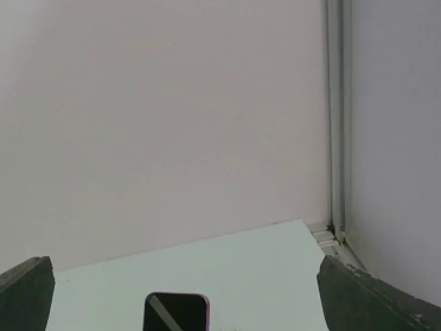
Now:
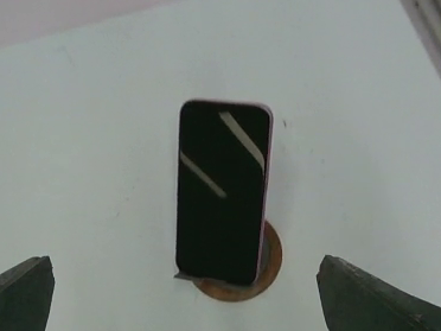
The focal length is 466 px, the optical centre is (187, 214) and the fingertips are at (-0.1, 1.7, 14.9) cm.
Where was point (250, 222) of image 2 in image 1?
out of view
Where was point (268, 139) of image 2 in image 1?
[205, 317]
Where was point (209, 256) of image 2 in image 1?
out of view
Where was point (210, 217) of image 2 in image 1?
out of view
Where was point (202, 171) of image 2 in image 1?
out of view
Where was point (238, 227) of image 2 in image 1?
out of view
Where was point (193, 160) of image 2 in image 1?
out of view
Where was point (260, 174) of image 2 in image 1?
out of view
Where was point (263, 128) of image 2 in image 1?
[201, 310]
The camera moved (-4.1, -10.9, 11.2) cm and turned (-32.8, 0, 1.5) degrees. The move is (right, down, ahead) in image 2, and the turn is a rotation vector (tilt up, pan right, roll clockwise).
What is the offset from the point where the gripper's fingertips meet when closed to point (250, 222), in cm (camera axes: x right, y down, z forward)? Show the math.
Match in image 1: out of view, so can't triangulate
Depth ≈ 35.5 cm
Right of the camera = (x - centre x) * depth / focal length = (250 - 187) * 35.5 / 466 = 4.8 cm
Down from the camera = (y - centre y) * depth / focal length = (222 - 214) * 35.5 / 466 = 0.6 cm
Offset = (right, down, depth) - fingertips = (4.8, 0.6, 35.5) - (-0.1, 1.7, 14.9) = (4.9, -1.1, 20.6) cm
Is that point where the fingertips would close? no
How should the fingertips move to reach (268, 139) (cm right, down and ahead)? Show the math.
Match in image 1: (205, 317)
Lens distortion: small
With the camera's turn undone = (205, 317) rotated by (32.8, 0, -1.5) degrees = (205, 41)
Disparity in y = 41 - 139 = -98 px
Pixels from centre = 41 - 214 = -173 px
Depth = (focal length * move down - pixels from centre * move ahead) / disparity = (466 * (-10.9) - (-173) * 11.2) / (-98) = (-5079.4 - (-1937.6)) / (-98) = -3141.8 / (-98) = 32.1 cm
Right of the camera = (x - centre x) * depth / focal length = (268 - 187) * 32.1 / 466 = 5.6 cm
Down from the camera = (y - centre y) * depth / focal length = (139 - 214) * 32.1 / 466 = -5.2 cm
Offset = (right, down, depth) - fingertips = (5.6, -5.2, 32.1) - (-0.1, 1.7, 14.9) = (5.7, -6.9, 17.2) cm
Is that point where the fingertips would close? no
